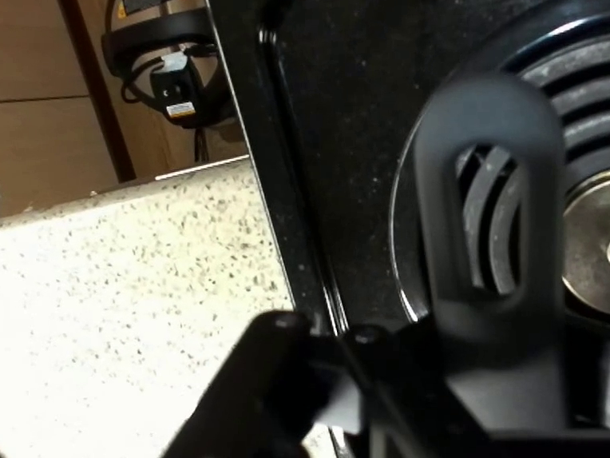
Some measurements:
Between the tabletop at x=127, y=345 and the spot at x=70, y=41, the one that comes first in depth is the tabletop at x=127, y=345.
